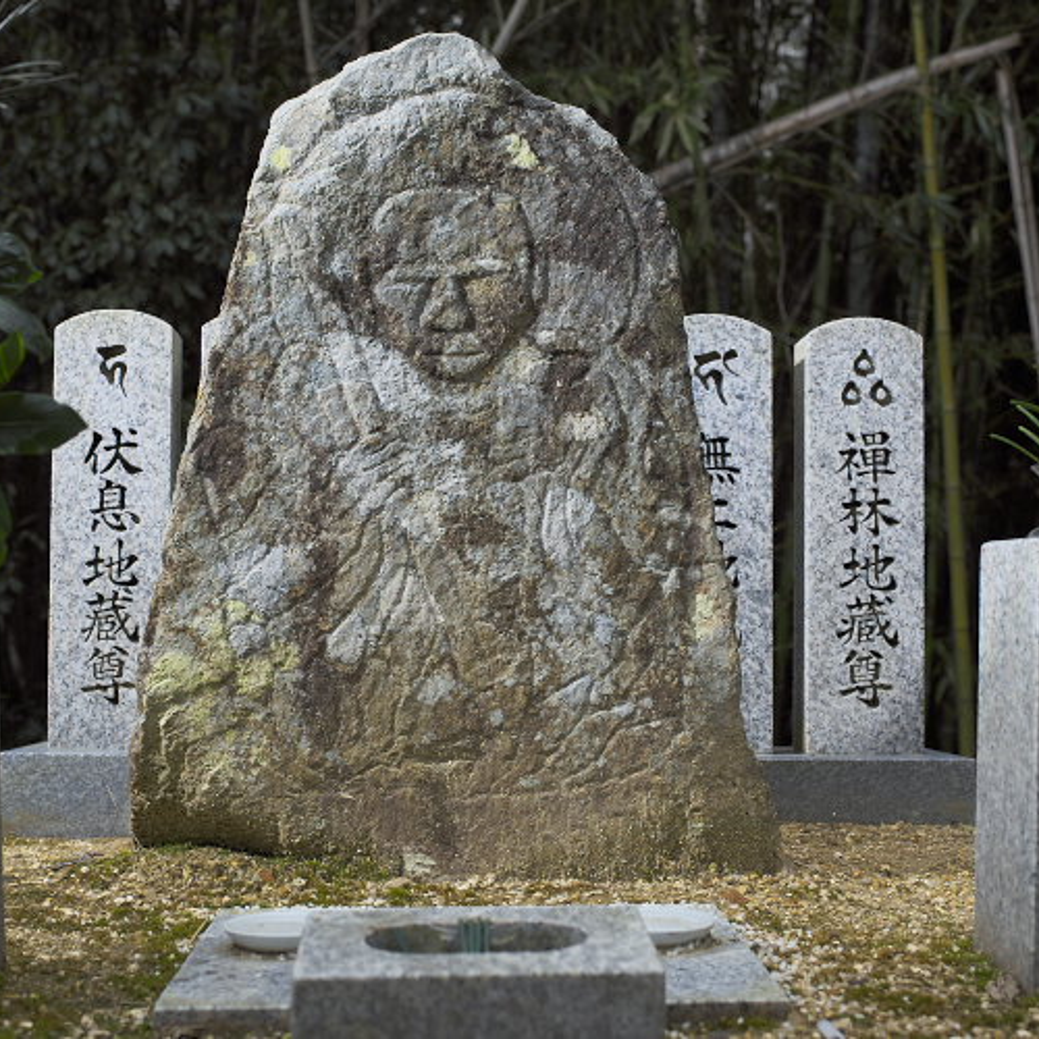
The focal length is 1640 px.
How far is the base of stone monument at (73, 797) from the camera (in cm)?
468.0
